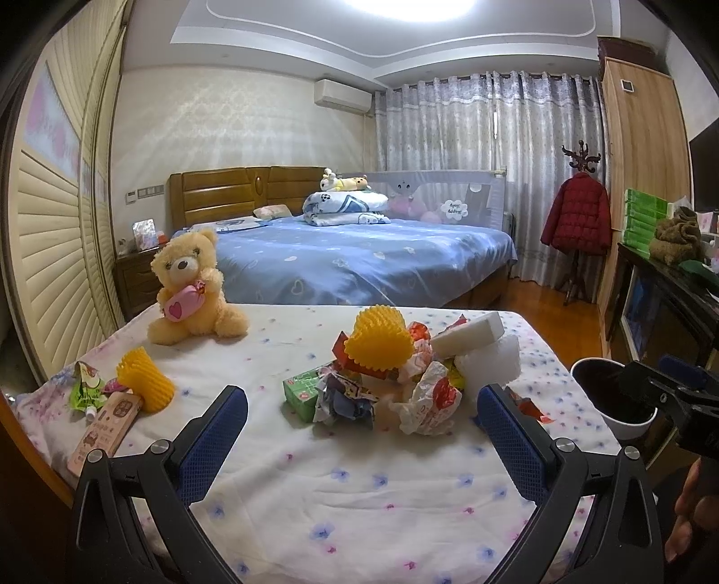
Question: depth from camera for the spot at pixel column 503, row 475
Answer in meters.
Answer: ~0.23 meters

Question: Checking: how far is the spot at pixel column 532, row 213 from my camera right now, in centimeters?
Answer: ~236 centimeters

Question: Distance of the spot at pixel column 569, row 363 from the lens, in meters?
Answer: ~1.27 meters

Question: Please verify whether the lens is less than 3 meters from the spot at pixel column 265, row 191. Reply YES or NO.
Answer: YES

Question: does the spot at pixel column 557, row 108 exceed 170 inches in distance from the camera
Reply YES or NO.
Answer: NO

